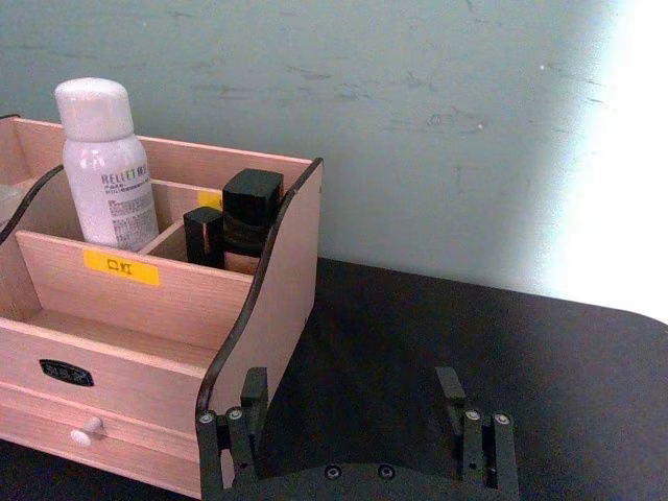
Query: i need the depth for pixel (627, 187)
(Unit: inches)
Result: Around 14.1 inches
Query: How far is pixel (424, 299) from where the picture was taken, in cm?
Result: Around 39.2 centimetres
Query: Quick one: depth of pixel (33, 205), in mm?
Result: Around 259 millimetres
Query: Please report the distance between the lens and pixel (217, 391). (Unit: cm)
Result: Around 18.1 centimetres
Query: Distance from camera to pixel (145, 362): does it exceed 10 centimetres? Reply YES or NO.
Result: YES
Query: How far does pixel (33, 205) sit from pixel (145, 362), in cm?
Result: Around 14.8 centimetres
